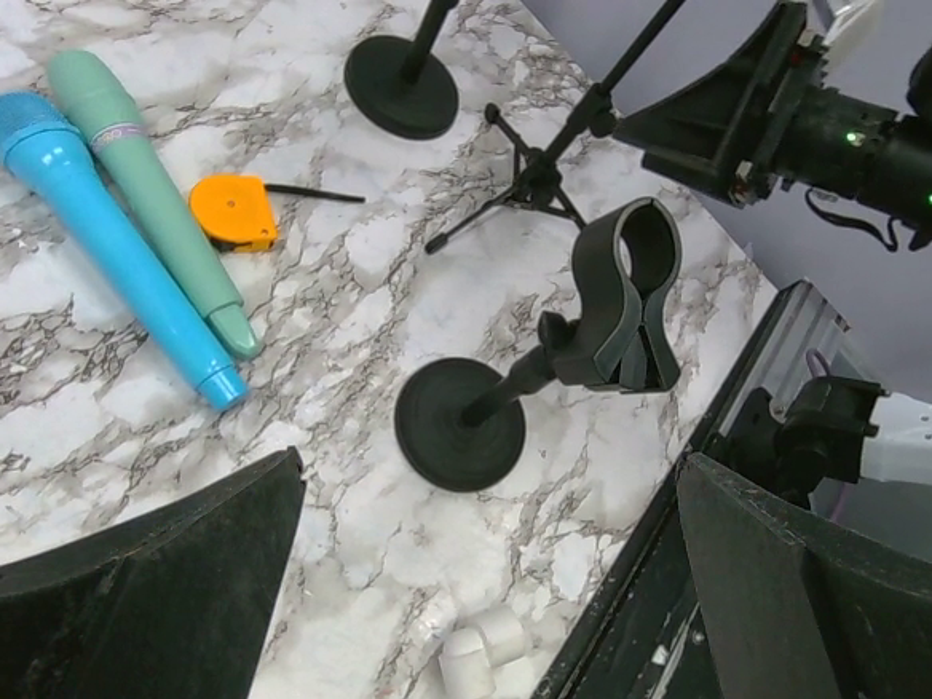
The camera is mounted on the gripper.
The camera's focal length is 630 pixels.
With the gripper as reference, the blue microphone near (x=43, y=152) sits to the left.
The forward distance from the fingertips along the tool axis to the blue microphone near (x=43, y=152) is 11.0 in.
